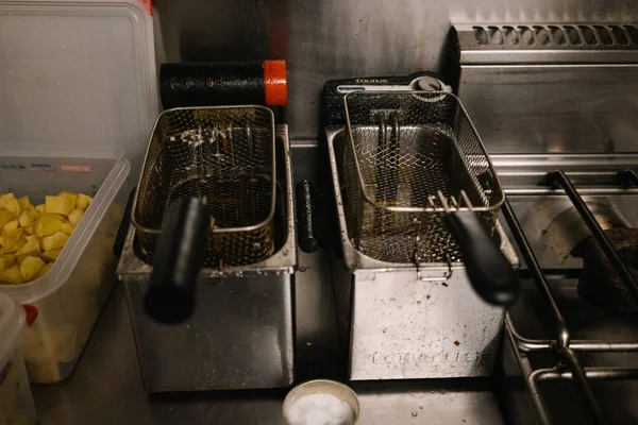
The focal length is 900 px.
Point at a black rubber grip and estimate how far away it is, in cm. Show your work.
Location: (178, 261)
Opposite edges: (164, 322), (192, 198)
Size in pixels = √((192 - 164)² + (322 - 198)²) = 127 px
Actual size ≈ 12.0 cm
Distance from the camera = focal length × actual size / size in pixels = 900 × 12.0 / 127 = 85.0 cm
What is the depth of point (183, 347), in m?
1.030
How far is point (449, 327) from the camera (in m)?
1.048
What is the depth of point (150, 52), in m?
1.234
